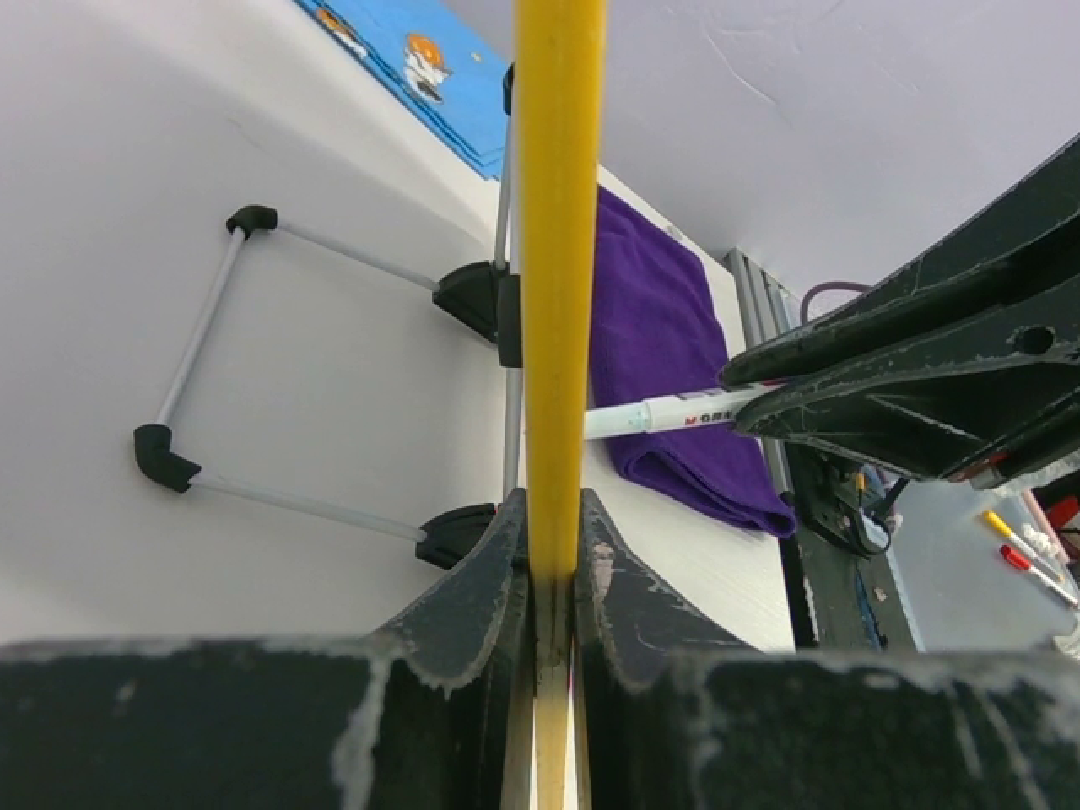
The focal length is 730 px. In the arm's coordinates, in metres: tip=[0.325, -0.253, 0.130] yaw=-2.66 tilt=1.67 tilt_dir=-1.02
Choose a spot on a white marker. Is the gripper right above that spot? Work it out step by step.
White marker: at (692, 409)
Spot straight below the gripper: (315, 718)
Error right in the image: about 0.048 m
Error up in the image: about 0.056 m
Image right, in the arm's axes = (cos(yaw), sin(yaw)) = (cos(-2.66), sin(-2.66)) = (-0.886, -0.463)
Image up, in the arm's axes = (-sin(yaw), cos(yaw)) = (0.463, -0.886)
Move = error right * image right + error up * image up = 0.048 * (-0.886, -0.463) + 0.056 * (0.463, -0.886) = (-0.017, -0.072) m
New position = tip + move = (0.325, -0.253) + (-0.017, -0.072) = (0.308, -0.325) m
Length of the move = sqrt((-0.017)^2 + (-0.072)^2) = 0.074 m
Lined up (within 0.02 m)? 0.074 >= 0.02, so no
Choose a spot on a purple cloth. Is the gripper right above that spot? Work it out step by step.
Purple cloth: at (658, 341)
Spot straight below the gripper: (315, 718)
Error right in the image: about 0.168 m
Error up in the image: about 0.295 m
Image right, in the arm's axes = (cos(yaw), sin(yaw)) = (cos(-2.66), sin(-2.66)) = (-0.886, -0.463)
Image up, in the arm's axes = (-sin(yaw), cos(yaw)) = (0.463, -0.886)
Move = error right * image right + error up * image up = 0.168 * (-0.886, -0.463) + 0.295 * (0.463, -0.886) = (-0.012, -0.339) m
New position = tip + move = (0.325, -0.253) + (-0.012, -0.339) = (0.313, -0.592) m
Length of the move = sqrt((-0.012)^2 + (-0.339)^2) = 0.339 m
Lined up (within 0.02 m)? 0.339 >= 0.02, so no
